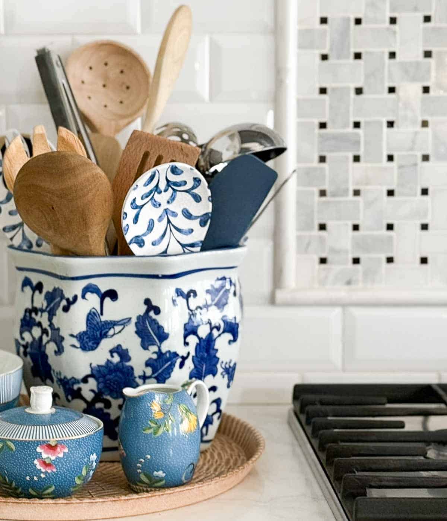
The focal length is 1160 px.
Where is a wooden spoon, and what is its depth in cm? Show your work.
Pixel: (168, 63)
Edge pixels: (148, 131), (185, 5)
Apparent size = √((185 − 148)² + (131 − 5)²) = 131 px
Actual size ≈ 12.9 cm
Depth = focal length × actual size ÷ apparent size = 1160 × 12.9 ÷ 131 = 114.2 cm
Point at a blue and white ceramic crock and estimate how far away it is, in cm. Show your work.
Pixel: (128, 328)
Edge pixels: (13, 329), (238, 328)
Apparent size = √((238 − 13)² + (329 − 328)²) = 225 px
Actual size ≈ 19.5 cm
Depth = focal length × actual size ÷ apparent size = 1160 × 19.5 ÷ 225 = 100.5 cm
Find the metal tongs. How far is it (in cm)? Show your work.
Pixel: (61, 97)
Edge pixels: (39, 49), (95, 163)
Apparent size = √((95 − 39)² + (163 − 49)²) = 127 px
Actual size ≈ 12.5 cm
Depth = focal length × actual size ÷ apparent size = 1160 × 12.5 ÷ 127 = 114.2 cm
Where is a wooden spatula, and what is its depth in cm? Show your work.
Pixel: (141, 162)
Edge pixels: (110, 245), (164, 137)
Apparent size = √((164 − 110)² + (245 − 137)²) = 121 px
Actual size ≈ 10.5 cm
Depth = focal length × actual size ÷ apparent size = 1160 × 10.5 ÷ 121 = 100.7 cm
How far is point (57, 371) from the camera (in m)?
1.015
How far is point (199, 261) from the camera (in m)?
1.013
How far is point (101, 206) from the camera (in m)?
0.961
